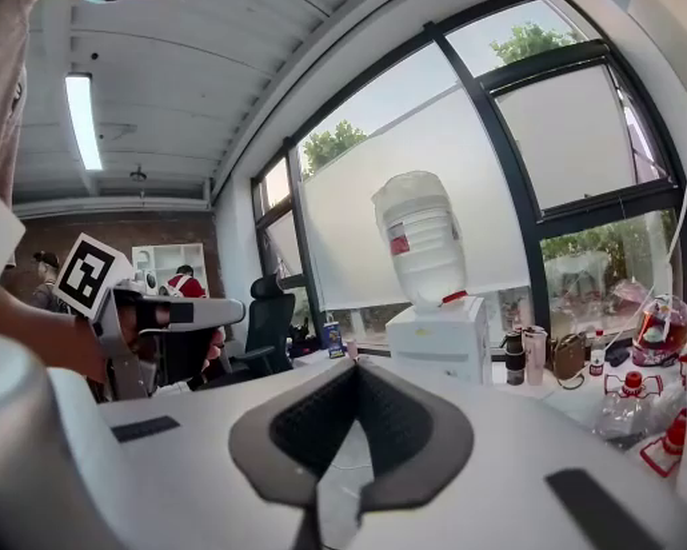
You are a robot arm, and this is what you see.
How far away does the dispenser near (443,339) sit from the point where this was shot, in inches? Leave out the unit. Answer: 21.4
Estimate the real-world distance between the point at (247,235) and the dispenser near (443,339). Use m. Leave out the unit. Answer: 2.478
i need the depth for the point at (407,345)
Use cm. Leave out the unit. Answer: 63.2
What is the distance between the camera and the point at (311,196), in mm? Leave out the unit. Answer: 1813
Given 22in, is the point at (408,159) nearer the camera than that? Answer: no
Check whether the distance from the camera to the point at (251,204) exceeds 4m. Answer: no
